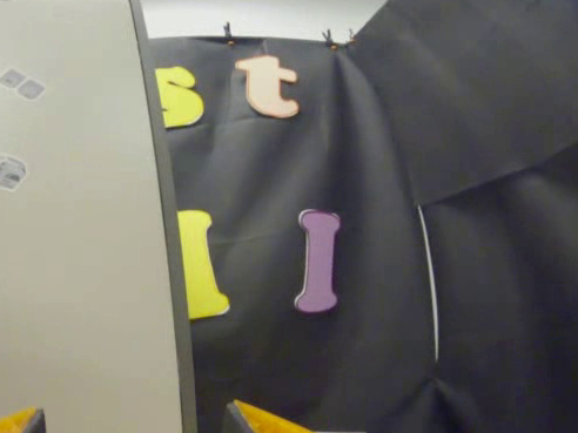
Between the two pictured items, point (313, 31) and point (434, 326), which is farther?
point (313, 31)

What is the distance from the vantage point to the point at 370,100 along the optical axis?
117.7 centimetres

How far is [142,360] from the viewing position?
348 mm

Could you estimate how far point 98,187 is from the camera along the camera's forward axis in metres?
0.373

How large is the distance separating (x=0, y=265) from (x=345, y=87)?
1165 millimetres

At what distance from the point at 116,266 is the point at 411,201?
3.058ft

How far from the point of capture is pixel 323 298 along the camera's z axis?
3.218 feet

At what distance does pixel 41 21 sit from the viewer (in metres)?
0.405

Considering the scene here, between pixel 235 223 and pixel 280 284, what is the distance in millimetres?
206

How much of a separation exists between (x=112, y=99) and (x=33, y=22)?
0.215 meters

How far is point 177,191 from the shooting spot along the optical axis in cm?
93.1

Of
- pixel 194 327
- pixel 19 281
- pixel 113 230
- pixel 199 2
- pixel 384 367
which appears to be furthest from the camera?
pixel 199 2

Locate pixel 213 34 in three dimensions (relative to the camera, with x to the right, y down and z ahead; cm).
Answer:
(-19.5, -74.3, 121.0)

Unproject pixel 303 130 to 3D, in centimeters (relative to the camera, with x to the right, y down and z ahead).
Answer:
(5.8, -27.9, 109.4)

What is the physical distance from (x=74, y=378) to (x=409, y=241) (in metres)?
0.961

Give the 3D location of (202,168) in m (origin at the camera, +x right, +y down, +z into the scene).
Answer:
(-0.221, -0.144, 0.970)

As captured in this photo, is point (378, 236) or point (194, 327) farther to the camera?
point (378, 236)

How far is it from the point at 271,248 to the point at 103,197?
0.612m

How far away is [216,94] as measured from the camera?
1075 millimetres

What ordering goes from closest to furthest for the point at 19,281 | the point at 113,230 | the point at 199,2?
the point at 19,281
the point at 113,230
the point at 199,2

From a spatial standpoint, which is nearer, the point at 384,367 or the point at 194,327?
the point at 194,327

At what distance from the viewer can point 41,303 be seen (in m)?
0.306

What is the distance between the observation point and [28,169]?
1.104 ft
